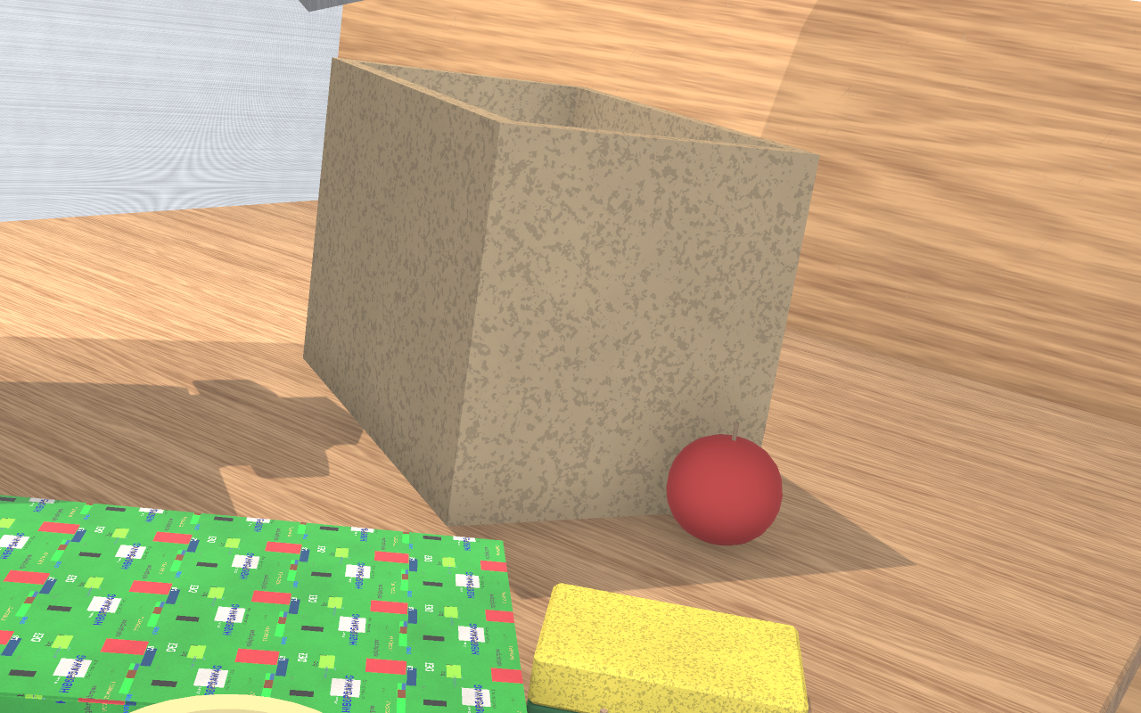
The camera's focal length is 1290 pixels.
What depth does the camera see the sponge at 660,659 at?
A: 2455 millimeters B: 537 millimeters C: 251 millimeters D: 1149 millimeters
B: 537 millimeters
How far into the scene is the spot at pixel 557,455, counting from the camera?
A: 722 millimeters B: 1487 millimeters
A: 722 millimeters
What's the z-distance of the spot at pixel 10,110 from the camera?
A: 2138 millimeters B: 3580 millimeters
B: 3580 millimeters
Compared with the spot at pixel 965,39, is the spot at pixel 596,126 closer to the camera?
A: Yes B: No
A: Yes
Camera-to-spot at pixel 107,559 range?
A: 270 millimeters B: 566 millimeters
B: 566 millimeters
Is it the spot at pixel 129,486 or the spot at pixel 187,1 that's farther from the camera?
A: the spot at pixel 187,1 B: the spot at pixel 129,486
A: the spot at pixel 187,1
